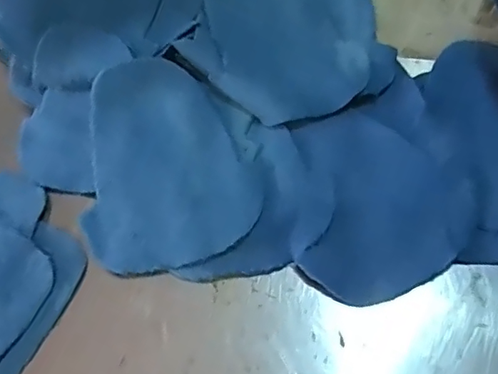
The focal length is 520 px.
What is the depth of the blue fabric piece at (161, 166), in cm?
35.5
